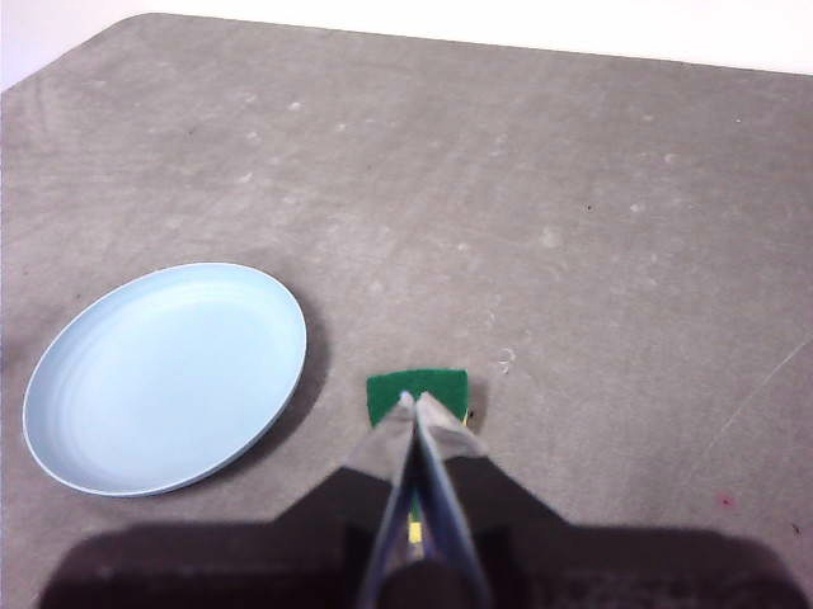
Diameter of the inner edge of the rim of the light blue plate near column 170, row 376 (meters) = 0.194
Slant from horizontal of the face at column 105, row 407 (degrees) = 1
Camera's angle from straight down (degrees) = 42
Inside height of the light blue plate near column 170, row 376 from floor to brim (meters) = 0.020
